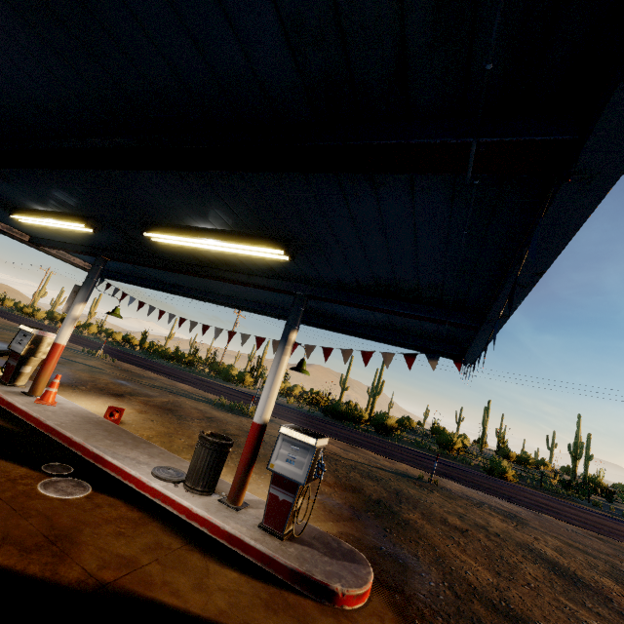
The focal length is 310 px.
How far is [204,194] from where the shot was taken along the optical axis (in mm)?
3914

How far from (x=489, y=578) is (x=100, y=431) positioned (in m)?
8.30

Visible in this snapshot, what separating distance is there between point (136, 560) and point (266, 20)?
520cm

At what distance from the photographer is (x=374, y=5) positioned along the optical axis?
5.06ft

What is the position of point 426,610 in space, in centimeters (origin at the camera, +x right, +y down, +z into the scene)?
(163, 426, 445)

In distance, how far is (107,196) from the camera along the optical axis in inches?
194

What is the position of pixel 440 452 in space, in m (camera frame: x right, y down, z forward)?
(9.70, 10.66, 23.61)

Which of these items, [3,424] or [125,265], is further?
[125,265]

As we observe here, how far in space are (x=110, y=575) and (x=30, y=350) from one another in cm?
730

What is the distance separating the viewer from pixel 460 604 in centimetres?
481

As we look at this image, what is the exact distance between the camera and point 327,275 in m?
5.32

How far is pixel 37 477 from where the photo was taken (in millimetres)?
4656

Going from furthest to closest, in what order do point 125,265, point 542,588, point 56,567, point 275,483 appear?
1. point 125,265
2. point 542,588
3. point 275,483
4. point 56,567

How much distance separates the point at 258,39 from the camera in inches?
73.8

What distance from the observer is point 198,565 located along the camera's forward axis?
12.6 ft

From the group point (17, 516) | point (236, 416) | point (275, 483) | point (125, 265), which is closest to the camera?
point (17, 516)

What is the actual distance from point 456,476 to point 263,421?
1332 cm

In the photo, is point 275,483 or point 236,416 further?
point 236,416

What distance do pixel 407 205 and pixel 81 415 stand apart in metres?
8.56

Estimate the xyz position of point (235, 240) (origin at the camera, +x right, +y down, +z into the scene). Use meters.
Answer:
(-1.16, -1.09, 4.73)

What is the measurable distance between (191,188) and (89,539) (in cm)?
439

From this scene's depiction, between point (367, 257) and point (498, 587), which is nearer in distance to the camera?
point (367, 257)

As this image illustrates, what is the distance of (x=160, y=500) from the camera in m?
5.02
